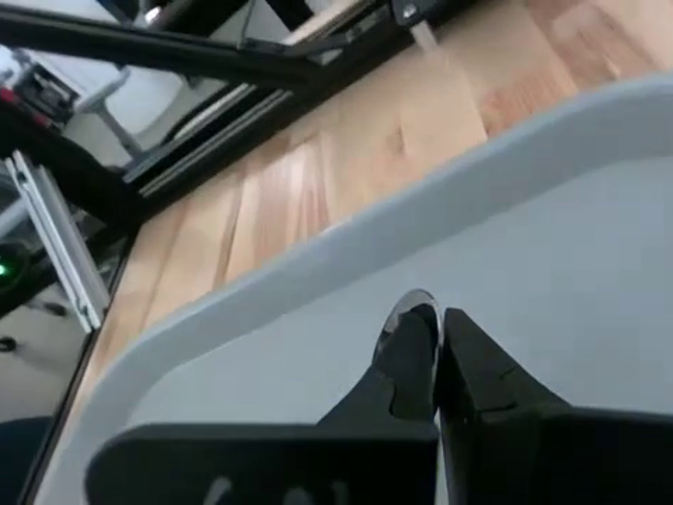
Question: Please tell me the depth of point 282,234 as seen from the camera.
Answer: Its depth is about 27.3 centimeters.

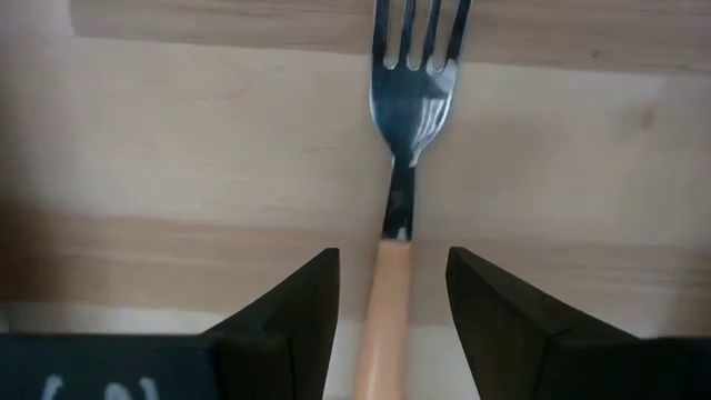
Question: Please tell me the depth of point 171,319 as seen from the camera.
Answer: Its depth is about 12.8 centimeters.

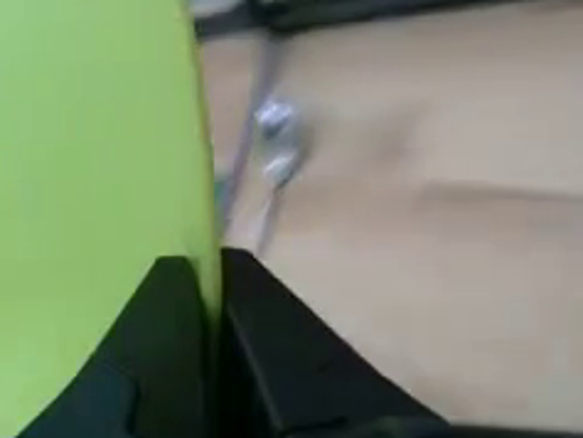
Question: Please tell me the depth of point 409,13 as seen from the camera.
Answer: Its depth is about 48.1 centimeters.

